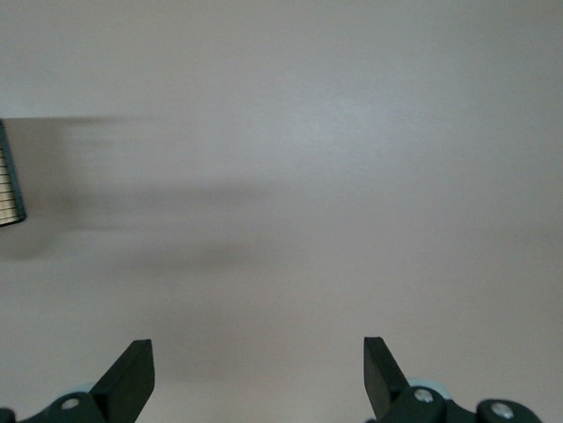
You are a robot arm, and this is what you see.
Identify the one closer to the camera: pixel <434, 397> or pixel <26, 216>.

Pixel <434, 397>.

At what distance from the camera does pixel <61, 339> appear? I need it in cm.

58.8 centimeters.

Determine the distance from pixel <520, 159> to pixel <434, 397>. I need it in cm.

56.6 centimeters.

What's the z-distance of pixel <126, 244> from the camera? I need it in cm.

56.4 centimeters.

